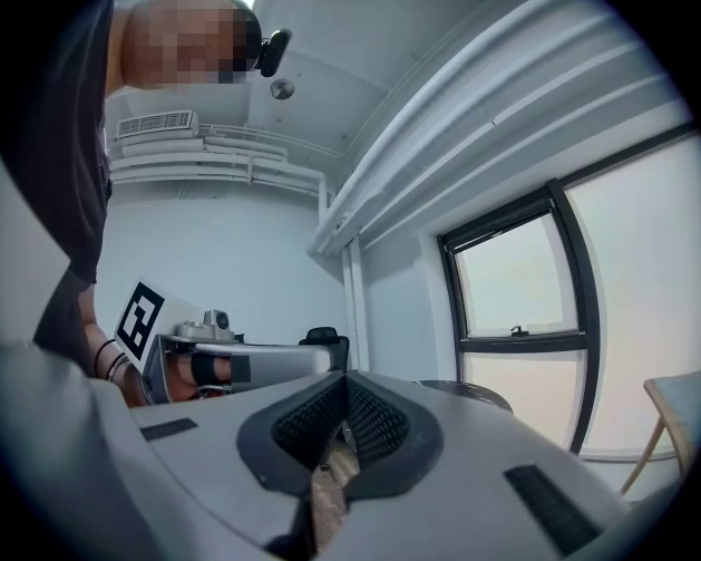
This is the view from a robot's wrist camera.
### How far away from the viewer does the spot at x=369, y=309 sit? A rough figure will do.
173cm

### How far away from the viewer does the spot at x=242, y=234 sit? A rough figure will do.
159cm

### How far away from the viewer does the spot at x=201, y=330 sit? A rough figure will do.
12cm

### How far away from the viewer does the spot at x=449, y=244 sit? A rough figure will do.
121cm

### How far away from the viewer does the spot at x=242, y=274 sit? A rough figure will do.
150cm

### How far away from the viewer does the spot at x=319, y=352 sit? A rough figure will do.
12cm

